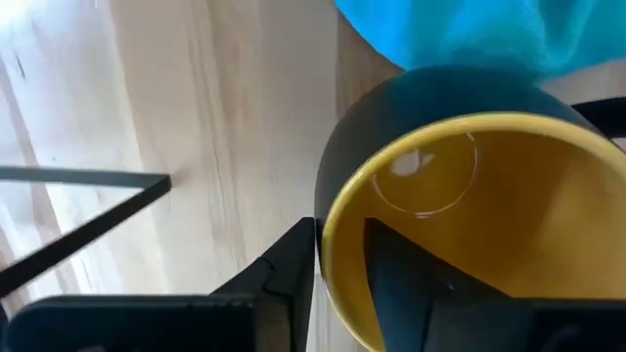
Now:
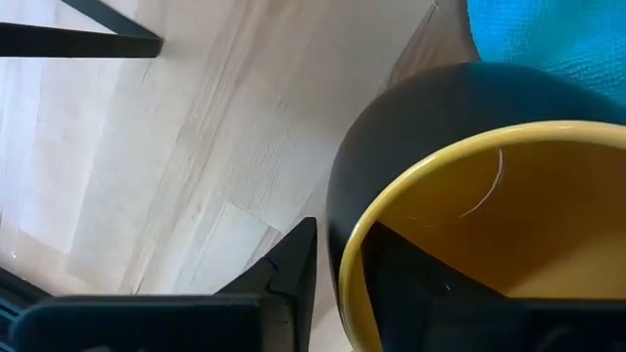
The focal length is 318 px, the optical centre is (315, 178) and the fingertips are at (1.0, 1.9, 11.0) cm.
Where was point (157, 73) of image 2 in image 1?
[177, 200]
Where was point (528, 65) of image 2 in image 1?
[433, 63]
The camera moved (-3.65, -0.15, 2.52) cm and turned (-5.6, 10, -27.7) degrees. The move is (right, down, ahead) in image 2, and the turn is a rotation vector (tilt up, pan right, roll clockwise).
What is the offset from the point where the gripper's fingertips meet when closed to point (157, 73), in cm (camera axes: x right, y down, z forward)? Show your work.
Match in image 1: (177, 200)
Lens distortion: small
Without the rotation = (177, 200) rotated by (5.6, -10, 27.7) degrees = (120, 83)
Disparity in x = 120 - 157 = -37 px
Pixels from centre = 120 - 315 = -195 px
Depth = (focal length * move right - pixels from centre * move ahead) / disparity = (318 * (-3.65) - (-195) * 2.52) / (-37) = (-1160.7 - (-491.4)) / (-37) = -669.3 / (-37) = 18.1 cm
Right of the camera = (x - centre x) * depth / focal length = (157 - 315) * 18.1 / 318 = -9.0 cm
Down from the camera = (y - centre y) * depth / focal length = (73 - 178) * 18.1 / 318 = -6.0 cm
Offset = (right, down, depth) - fingertips = (-9.0, -6.0, 18.1) - (1.0, 1.9, 11.0) = (-10.0, -7.9, 7.1) cm
Between the fingers? no
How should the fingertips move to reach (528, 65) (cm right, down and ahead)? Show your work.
Match in image 1: (433, 63)
Lens distortion: small
Without the rotation = (433, 63) rotated by (5.6, -10, 27.7) degrees = (423, 90)
Disparity in x = 423 - 528 = -105 px
Pixels from centre = 423 - 315 = 108 px
Depth = (focal length * move right - pixels from centre * move ahead) / disparity = (318 * (-3.65) - 108 * 2.52) / (-105) = (-1160.7 - 272.16) / (-105) = -1432.86 / (-105) = 13.6 cm
Right of the camera ~ 9.3 cm
Down from the camera ~ -4.9 cm
Offset = (right, down, depth) - fingertips = (9.3, -4.9, 13.6) - (1.0, 1.9, 11.0) = (8.3, -6.8, 2.6) cm
Between the fingers? no
